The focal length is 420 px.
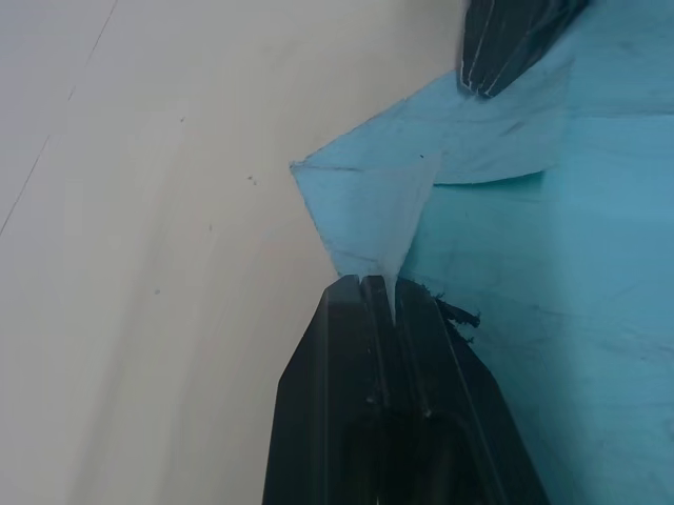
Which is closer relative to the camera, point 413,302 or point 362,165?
point 413,302

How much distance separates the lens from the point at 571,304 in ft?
0.271

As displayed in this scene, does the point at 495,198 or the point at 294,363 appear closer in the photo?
the point at 294,363

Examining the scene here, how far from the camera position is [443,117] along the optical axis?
0.112 meters

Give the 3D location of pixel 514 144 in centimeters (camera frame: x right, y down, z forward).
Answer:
(4.4, -2.7, 10.2)

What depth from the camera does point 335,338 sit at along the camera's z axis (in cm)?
6.6

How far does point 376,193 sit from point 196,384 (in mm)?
68

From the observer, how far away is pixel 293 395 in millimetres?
62

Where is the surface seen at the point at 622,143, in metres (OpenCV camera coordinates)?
(0.066, -0.025, 0.095)

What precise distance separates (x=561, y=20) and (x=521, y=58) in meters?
0.015

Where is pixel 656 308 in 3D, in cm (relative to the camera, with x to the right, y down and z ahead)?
(6.0, 1.1, 7.7)

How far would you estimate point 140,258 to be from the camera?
131mm

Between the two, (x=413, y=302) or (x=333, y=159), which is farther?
(x=333, y=159)

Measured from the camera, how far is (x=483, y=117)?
108 millimetres

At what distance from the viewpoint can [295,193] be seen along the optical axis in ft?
0.397

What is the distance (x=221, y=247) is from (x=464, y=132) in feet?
0.247

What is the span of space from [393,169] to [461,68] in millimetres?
32

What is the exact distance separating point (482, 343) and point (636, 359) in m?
0.027

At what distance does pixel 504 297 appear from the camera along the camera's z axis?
8.9 centimetres

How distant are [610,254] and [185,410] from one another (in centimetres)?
10.4

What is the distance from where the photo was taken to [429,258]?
9.8cm
